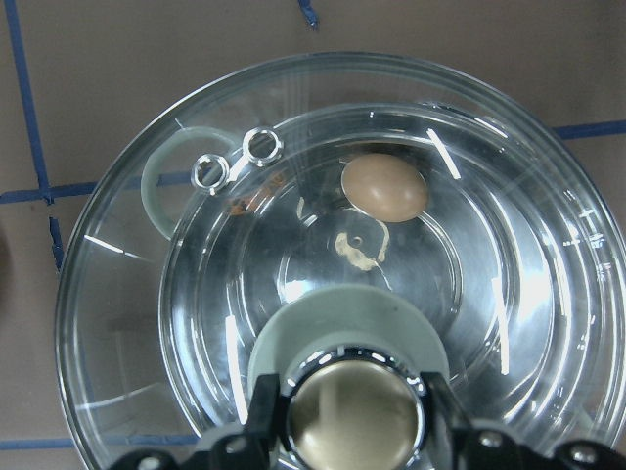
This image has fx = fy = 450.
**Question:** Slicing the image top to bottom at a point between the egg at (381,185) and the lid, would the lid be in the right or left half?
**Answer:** left

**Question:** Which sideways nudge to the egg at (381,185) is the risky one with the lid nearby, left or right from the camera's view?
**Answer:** left

